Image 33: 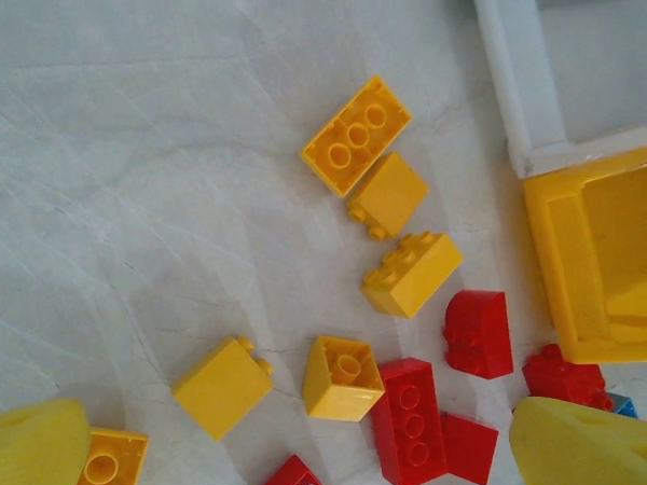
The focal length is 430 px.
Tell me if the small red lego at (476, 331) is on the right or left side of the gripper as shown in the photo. right
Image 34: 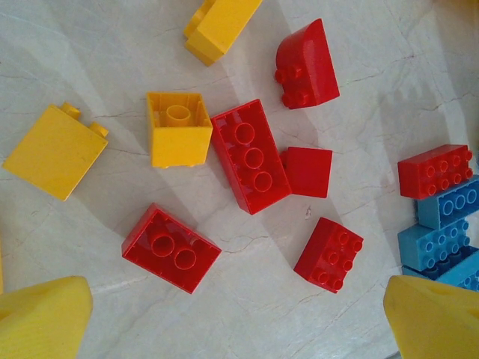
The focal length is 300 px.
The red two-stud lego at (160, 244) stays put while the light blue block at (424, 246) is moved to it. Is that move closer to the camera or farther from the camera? closer
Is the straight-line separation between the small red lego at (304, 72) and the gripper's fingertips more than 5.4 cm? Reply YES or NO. YES
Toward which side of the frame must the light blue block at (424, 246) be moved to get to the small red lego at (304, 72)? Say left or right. left
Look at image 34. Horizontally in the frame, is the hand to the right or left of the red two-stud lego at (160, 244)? right
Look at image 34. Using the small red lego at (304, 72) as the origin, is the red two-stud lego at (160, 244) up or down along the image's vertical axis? down
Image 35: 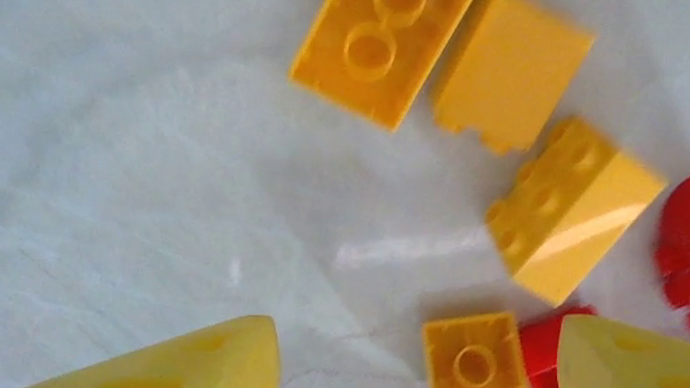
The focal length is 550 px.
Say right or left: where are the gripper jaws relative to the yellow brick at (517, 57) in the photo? left
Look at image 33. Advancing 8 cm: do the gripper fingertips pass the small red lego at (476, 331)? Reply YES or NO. NO
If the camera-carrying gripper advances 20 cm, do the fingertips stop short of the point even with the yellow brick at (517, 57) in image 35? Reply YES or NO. NO
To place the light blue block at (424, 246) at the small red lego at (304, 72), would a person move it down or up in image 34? up
